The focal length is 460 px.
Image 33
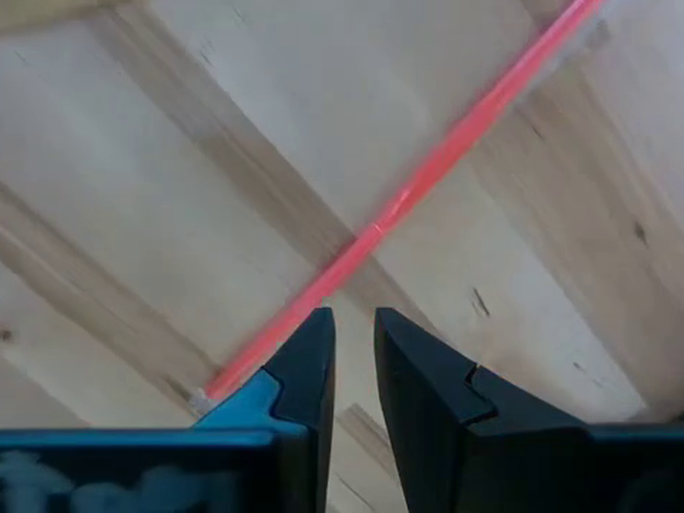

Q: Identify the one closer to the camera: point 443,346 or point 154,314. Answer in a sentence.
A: Point 443,346 is nearer.
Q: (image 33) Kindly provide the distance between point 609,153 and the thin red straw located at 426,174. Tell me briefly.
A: roughly 6.1 centimetres
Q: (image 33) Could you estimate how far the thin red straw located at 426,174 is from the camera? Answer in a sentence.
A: I'd say 15.6 centimetres.
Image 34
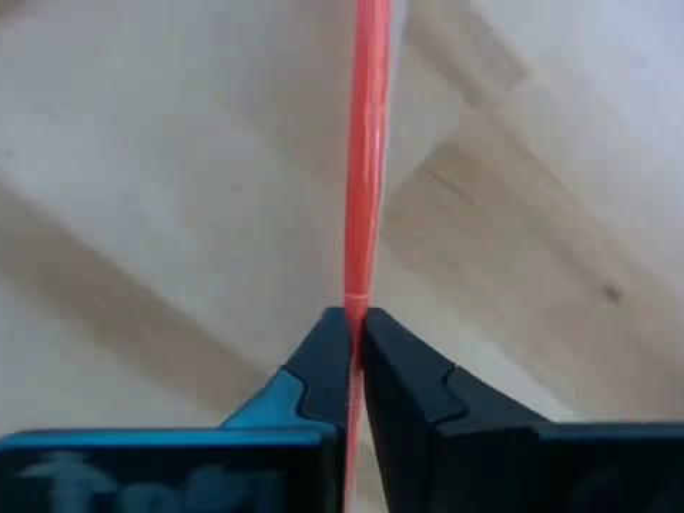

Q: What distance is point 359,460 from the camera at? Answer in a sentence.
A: The depth is 13.7 centimetres.
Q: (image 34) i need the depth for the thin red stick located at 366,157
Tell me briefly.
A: Around 11.1 centimetres.
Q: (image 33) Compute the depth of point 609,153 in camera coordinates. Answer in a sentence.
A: I'd say 15.8 centimetres.
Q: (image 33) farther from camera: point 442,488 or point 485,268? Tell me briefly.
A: Point 485,268, by depth.
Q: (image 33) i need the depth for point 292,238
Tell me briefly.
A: Approximately 16.1 centimetres.
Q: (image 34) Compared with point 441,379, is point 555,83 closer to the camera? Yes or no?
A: No
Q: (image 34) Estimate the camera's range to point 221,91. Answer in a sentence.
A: I'd estimate 10.9 centimetres.
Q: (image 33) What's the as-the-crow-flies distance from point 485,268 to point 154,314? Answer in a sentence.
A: I get 12.1 centimetres.
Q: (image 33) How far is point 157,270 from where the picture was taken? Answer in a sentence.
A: I'd say 16.2 centimetres.
